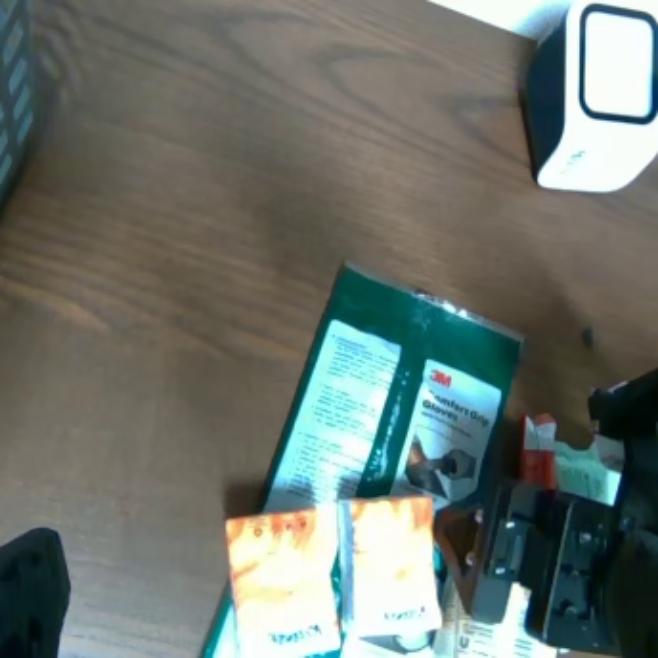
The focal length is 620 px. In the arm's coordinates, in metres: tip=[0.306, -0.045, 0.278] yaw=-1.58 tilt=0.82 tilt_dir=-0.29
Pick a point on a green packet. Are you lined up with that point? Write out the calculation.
Green packet: at (391, 429)
Going straight down, the gripper lands at: (188, 555)
Gap right in the picture ~ 0.121 m
Gap up in the picture ~ 0.078 m
Picture right, in the arm's axes = (cos(yaw), sin(yaw)) = (cos(-1.58), sin(-1.58)) = (-0.009, -1.000)
Picture up, in the arm's axes = (-sin(yaw), cos(yaw)) = (1.000, -0.009)
Move = gap right * picture right + gap up * picture up = 0.121 * (-0.009, -1.000) + 0.078 * (1.000, -0.009) = (0.077, -0.122) m
Goal = tip + move = (0.306, -0.045) + (0.077, -0.122) = (0.383, -0.167) m
Distance to move = sqrt(0.077**2 + (-0.122)**2) = 0.144 m
Lined up (within 0.02 m)? 0.144 >= 0.02, so no
